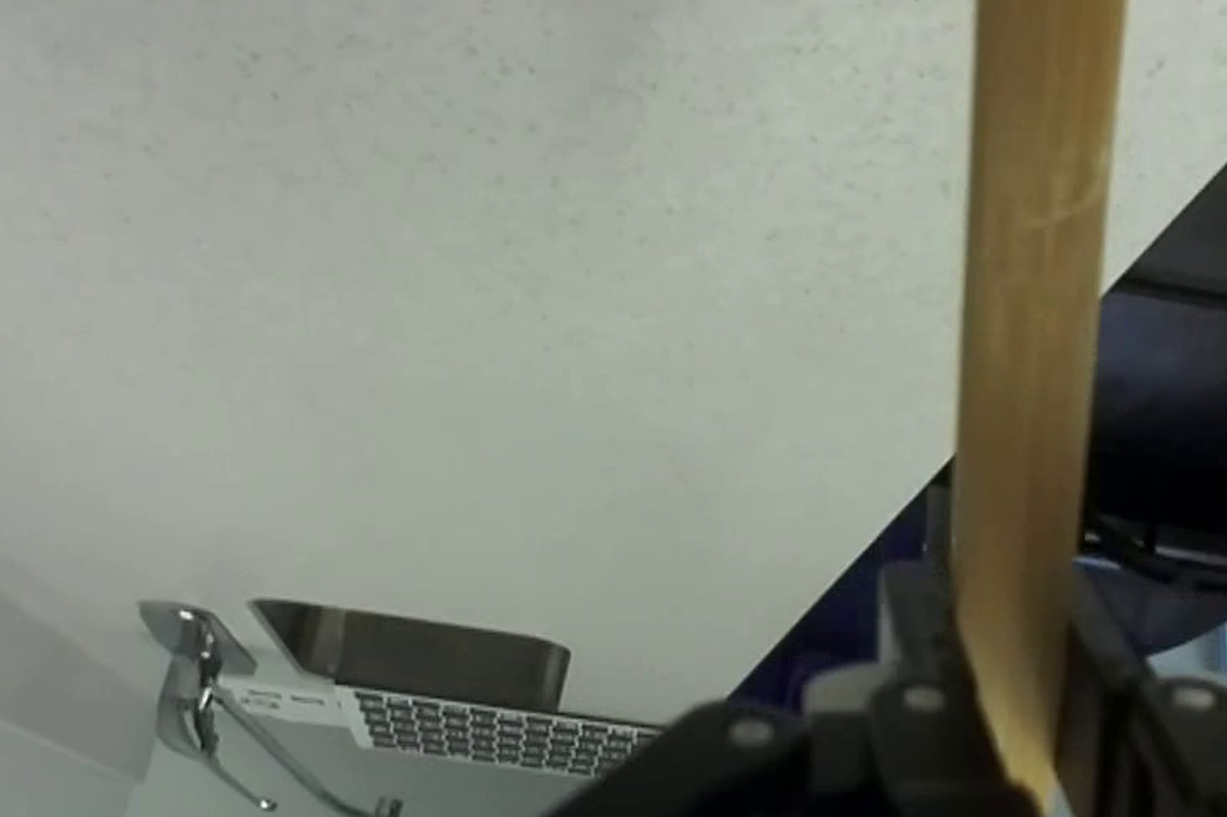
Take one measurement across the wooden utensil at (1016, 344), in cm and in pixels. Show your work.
True size ≈ 1.4 cm
Endpoints: (962, 342), (1096, 349)
Size in pixels = √((1096 - 962)² + (349 - 342)²) = 134 px
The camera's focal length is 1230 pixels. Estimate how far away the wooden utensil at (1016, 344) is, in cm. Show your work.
Depth = focal length × true size / size in pixels = 1230 × 1.4 / 134 = 12.9 cm
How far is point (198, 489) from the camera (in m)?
0.685
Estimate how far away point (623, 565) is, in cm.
73.5
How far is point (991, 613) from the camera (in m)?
0.147
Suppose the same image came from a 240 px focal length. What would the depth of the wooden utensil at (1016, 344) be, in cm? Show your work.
Depth = focal length × true size / size in pixels = 240 × 1.4 / 134 = 2.5 cm
